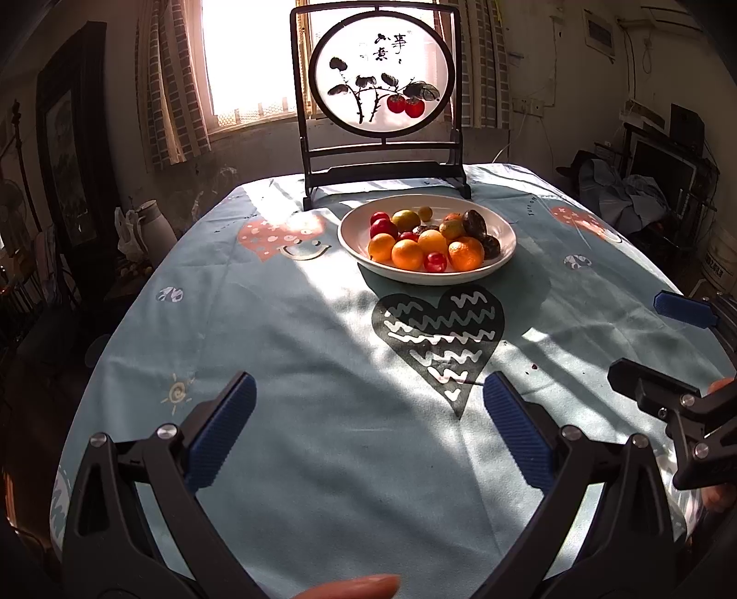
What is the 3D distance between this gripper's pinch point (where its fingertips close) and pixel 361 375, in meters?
0.120

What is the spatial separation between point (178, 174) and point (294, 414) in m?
1.373

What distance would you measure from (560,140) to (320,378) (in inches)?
62.23

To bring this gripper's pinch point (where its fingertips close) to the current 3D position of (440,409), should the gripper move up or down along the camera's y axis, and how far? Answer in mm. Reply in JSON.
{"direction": "down", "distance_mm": 60}

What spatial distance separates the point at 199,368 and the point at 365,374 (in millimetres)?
174

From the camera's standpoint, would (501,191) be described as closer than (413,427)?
No

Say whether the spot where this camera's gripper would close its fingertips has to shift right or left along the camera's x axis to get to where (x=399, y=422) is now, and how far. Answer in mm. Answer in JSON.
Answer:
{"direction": "right", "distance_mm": 24}

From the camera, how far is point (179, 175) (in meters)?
1.054

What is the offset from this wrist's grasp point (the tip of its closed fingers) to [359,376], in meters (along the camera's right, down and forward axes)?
(-0.008, 0.040, 0.112)

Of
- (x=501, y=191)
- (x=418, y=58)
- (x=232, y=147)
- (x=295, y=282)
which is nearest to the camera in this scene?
(x=295, y=282)

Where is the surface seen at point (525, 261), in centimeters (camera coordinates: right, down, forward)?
(22.7, -4.5, 36.5)

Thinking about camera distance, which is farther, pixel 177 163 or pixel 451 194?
pixel 177 163

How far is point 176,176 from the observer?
105.5cm

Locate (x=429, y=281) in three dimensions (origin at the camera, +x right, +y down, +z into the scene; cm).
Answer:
(6.6, -1.2, 30.7)

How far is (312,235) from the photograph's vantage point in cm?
45.0

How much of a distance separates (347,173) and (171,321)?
1.518 ft

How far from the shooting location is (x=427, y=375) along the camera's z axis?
24.0 centimetres

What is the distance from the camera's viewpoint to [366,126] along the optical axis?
1.764ft

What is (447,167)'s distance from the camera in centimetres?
59.0

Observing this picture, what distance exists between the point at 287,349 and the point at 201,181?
1.229 metres

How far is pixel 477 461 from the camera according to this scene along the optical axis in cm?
17.1

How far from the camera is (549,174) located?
1158 millimetres

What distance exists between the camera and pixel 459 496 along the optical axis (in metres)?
0.151

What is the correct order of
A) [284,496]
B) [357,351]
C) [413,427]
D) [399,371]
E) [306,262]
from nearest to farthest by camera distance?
[284,496] → [413,427] → [399,371] → [357,351] → [306,262]

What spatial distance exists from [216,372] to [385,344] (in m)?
0.174

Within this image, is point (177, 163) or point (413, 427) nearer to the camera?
point (413, 427)

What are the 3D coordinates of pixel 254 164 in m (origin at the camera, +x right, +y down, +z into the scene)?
(-0.506, -0.564, 1.086)
